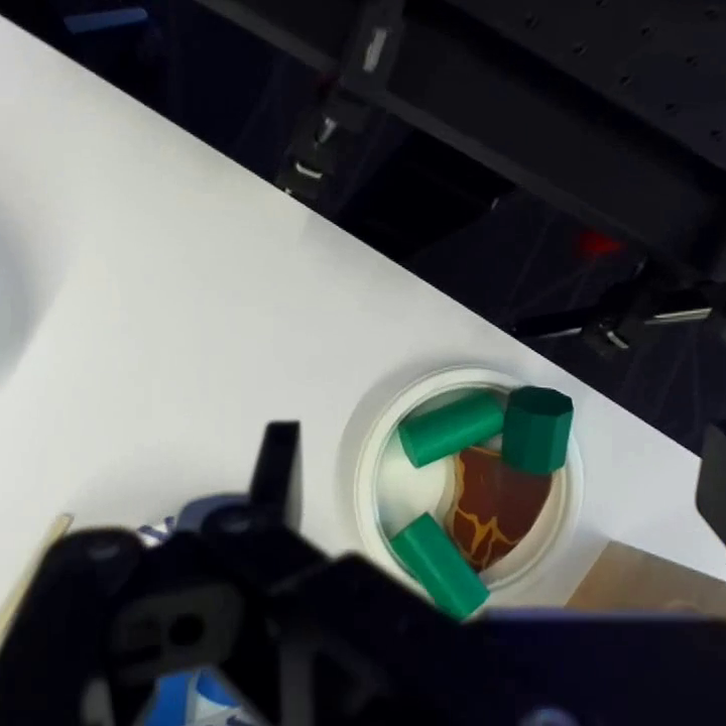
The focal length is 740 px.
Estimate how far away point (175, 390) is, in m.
0.43
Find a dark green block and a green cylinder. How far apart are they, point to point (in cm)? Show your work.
Dark green block: pixel (539, 406), depth ≈ 44.3 cm
Green cylinder: pixel (459, 425), depth ≈ 44.5 cm
Difference across the image ≈ 4.9 cm
Depth difference = 44.5 − 44.3 = 0.2 cm
Total distance = √(difference across the image² + depth difference²) = √(4.9² + 0.2²) = 4.9 cm
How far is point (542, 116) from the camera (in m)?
0.34
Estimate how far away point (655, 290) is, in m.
0.37
